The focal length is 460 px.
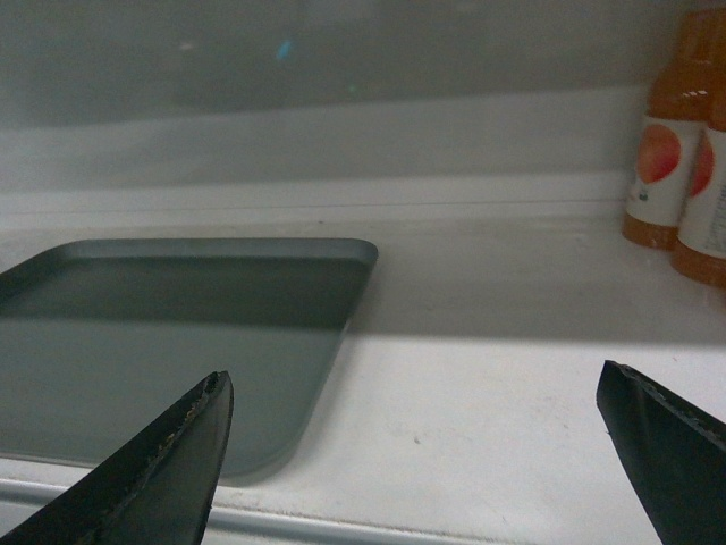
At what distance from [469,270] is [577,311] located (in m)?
0.099

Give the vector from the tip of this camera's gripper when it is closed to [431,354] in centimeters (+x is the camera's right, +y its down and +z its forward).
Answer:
(3.0, 2.6, 19.4)

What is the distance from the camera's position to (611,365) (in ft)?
0.320

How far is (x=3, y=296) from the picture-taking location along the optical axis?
41.7 cm

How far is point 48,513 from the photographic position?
6.2cm

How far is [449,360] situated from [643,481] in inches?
7.99

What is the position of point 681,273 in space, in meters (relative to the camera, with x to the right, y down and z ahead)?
(0.246, -0.006, 0.357)

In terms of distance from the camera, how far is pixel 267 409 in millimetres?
258

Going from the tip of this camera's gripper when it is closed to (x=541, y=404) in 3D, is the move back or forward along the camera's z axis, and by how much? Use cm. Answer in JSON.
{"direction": "forward", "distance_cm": 14.6}

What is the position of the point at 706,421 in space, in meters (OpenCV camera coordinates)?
(0.061, 0.026, 0.081)

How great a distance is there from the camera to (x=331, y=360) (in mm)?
289

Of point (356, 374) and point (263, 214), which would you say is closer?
point (356, 374)

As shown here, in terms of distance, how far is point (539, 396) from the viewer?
0.254m

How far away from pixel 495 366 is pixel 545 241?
0.644 ft

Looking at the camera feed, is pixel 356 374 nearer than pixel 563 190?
Yes

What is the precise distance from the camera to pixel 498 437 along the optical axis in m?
0.231

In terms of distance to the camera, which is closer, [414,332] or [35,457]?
[35,457]

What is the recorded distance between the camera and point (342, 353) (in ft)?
0.988

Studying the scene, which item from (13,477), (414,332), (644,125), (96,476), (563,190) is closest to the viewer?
(96,476)

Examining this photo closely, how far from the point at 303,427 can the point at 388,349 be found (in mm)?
84

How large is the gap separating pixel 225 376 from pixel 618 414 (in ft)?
0.273

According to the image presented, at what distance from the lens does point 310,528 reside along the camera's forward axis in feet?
0.643

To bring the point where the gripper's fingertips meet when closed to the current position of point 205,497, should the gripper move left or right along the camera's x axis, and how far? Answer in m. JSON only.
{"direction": "left", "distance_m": 0.041}

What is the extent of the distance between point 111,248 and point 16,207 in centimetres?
22.2

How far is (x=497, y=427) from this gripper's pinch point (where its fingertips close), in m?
0.156

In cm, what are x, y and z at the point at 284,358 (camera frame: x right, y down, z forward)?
(-5.7, 5.1, 29.9)

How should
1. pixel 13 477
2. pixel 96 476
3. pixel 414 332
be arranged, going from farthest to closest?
pixel 414 332 > pixel 13 477 > pixel 96 476
